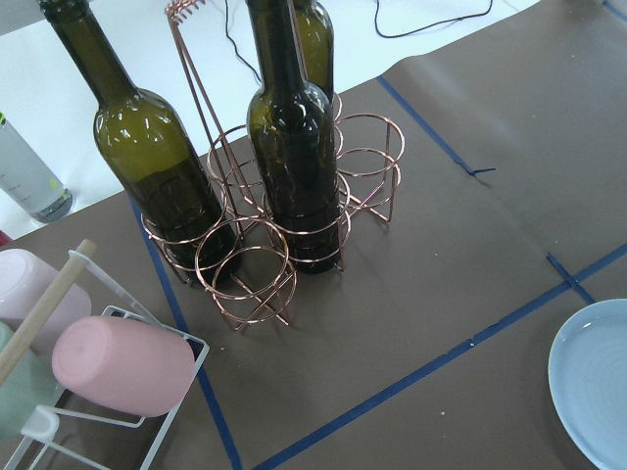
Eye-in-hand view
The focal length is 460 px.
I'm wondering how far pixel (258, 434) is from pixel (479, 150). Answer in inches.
That's roughly 17.6 in.
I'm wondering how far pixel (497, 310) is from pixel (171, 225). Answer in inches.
That's roughly 13.9 in.
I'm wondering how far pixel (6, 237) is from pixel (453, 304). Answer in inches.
That's roughly 24.0 in.
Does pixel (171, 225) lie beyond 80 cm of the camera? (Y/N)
N
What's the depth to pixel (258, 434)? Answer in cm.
It's about 45.2 cm away.
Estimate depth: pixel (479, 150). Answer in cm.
Maybe 61.0 cm.
